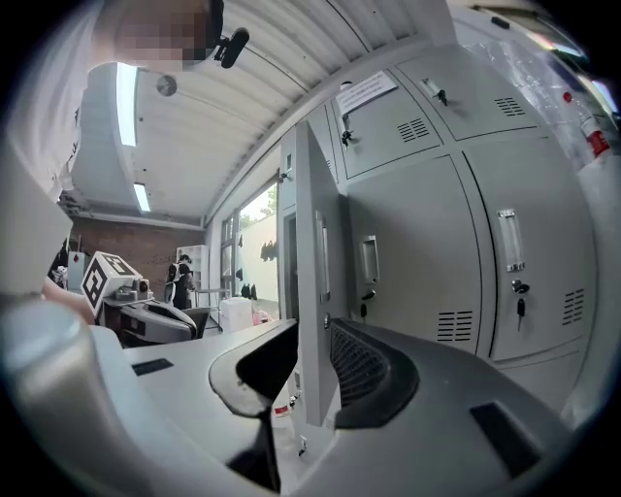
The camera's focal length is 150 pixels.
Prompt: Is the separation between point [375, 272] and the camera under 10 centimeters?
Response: no

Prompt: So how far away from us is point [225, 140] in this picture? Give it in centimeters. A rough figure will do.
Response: The camera is 155 centimeters from point [225, 140].

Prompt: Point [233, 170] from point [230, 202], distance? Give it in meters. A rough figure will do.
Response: Approximately 0.75 meters.

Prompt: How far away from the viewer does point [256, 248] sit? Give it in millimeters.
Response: About 2251 millimeters.

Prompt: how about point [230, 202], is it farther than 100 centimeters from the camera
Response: yes

